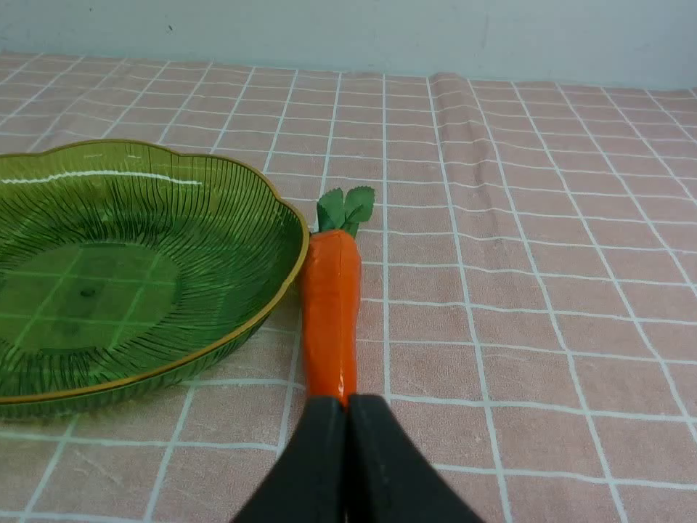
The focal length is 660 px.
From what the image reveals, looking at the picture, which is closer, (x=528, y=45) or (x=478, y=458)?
(x=478, y=458)

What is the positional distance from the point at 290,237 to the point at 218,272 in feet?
0.170

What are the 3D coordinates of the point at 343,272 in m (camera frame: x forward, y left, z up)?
(0.349, 0.003, -0.006)

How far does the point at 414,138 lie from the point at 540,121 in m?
0.127

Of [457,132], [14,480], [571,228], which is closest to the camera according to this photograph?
[14,480]

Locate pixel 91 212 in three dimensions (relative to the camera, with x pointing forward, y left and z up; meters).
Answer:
(0.434, 0.171, 0.033)

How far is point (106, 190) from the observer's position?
0.439 metres

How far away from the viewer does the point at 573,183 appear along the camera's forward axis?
516 millimetres

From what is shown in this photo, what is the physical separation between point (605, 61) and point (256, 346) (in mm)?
522

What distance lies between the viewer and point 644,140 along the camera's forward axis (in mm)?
589

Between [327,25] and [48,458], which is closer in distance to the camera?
[48,458]

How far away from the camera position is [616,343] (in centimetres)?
36.3

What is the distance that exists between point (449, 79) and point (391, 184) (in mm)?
237

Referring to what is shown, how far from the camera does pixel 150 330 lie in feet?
1.144

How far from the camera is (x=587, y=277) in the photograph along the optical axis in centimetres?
41.3

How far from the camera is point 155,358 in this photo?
0.330m

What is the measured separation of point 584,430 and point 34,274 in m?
0.312

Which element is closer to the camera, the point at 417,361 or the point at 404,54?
the point at 417,361

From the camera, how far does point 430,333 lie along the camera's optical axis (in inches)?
14.22

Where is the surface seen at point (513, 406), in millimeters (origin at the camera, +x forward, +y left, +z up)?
(320, -80, -70)

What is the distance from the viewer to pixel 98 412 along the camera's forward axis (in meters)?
0.301

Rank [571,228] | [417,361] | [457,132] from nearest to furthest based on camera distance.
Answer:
[417,361] → [571,228] → [457,132]

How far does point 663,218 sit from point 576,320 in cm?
15.2
